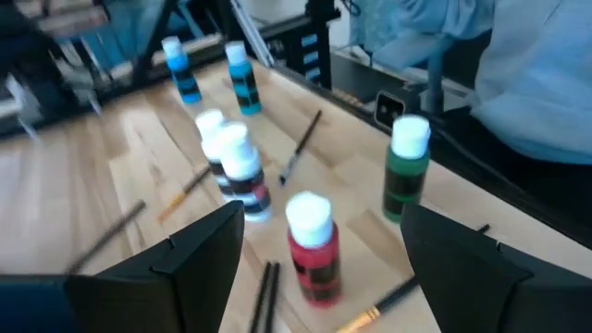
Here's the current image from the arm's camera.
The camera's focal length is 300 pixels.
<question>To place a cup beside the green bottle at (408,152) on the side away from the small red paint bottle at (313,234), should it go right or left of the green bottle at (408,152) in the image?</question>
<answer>Right</answer>
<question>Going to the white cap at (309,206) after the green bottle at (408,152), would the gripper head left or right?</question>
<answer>Left</answer>
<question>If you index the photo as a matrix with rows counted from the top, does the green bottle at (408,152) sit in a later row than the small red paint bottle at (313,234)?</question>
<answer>No</answer>
